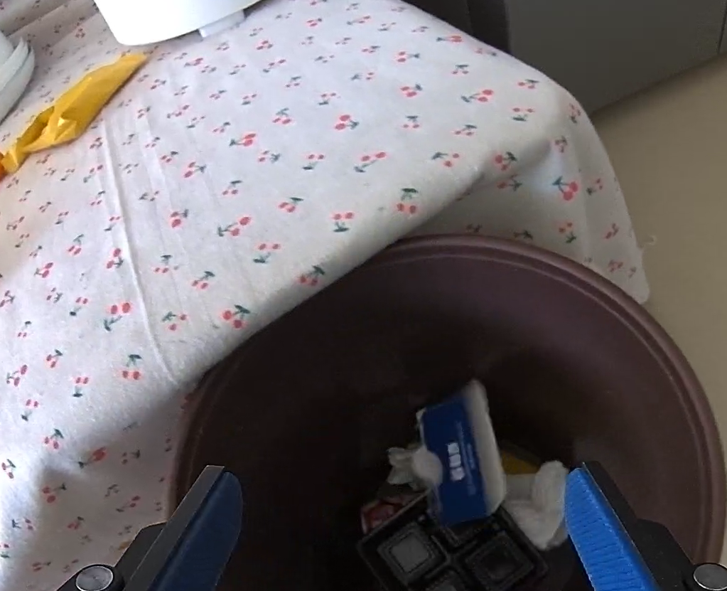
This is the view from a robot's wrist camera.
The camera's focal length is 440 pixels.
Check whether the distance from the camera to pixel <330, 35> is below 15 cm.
No
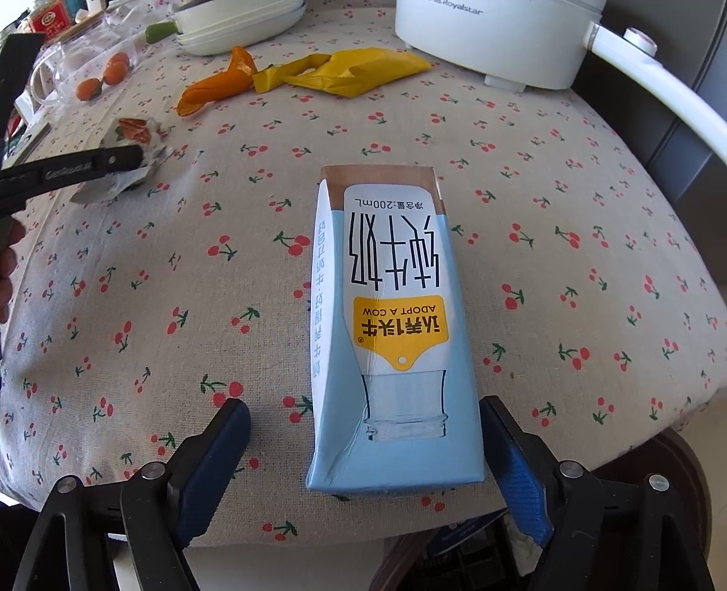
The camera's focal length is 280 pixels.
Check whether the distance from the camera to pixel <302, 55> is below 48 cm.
Yes
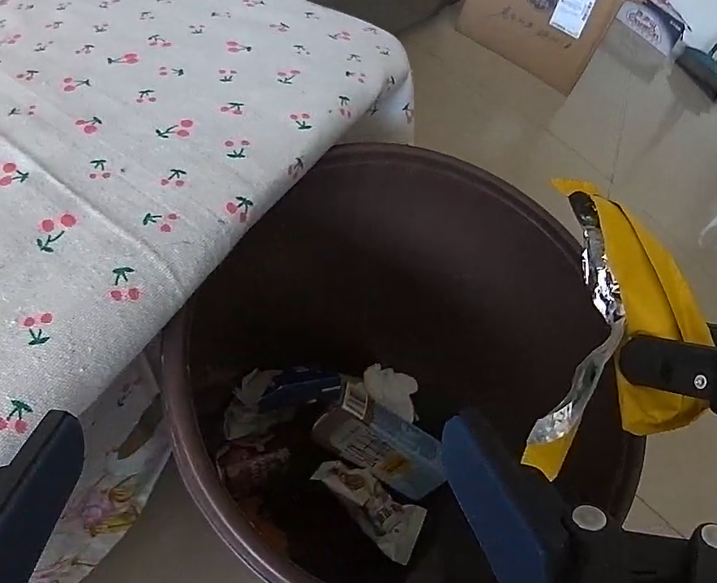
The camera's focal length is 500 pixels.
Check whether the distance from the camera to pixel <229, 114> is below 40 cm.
Yes
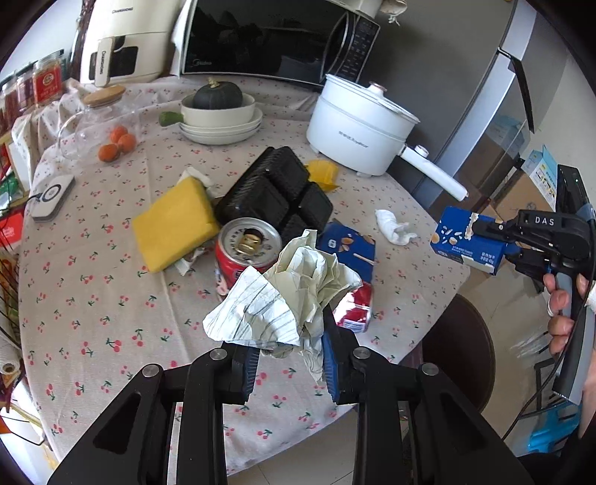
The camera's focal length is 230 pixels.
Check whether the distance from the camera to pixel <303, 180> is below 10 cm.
No
